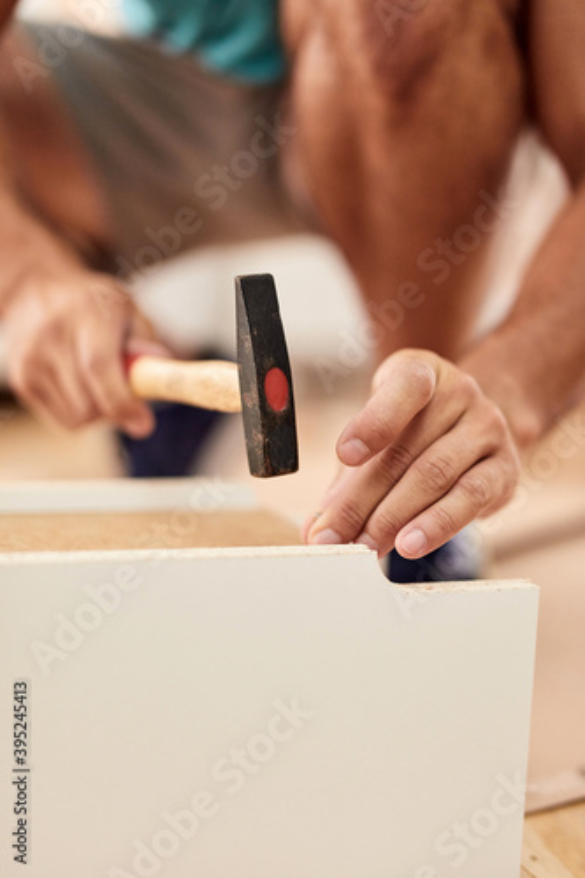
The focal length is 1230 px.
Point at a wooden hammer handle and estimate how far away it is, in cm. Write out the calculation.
Location: (187, 381)
Edge pixels: (129, 373), (239, 392)
Apparent span = sqrt((239 - 129)^2 + (392 - 373)^2) = 112 px
Actual span: about 6.6 cm
Distance = focal length * actual span / apparent span = 1230 * 6.6 / 112 = 72.5 cm
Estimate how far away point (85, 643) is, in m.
0.545
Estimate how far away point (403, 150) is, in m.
0.932
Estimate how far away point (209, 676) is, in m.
0.557
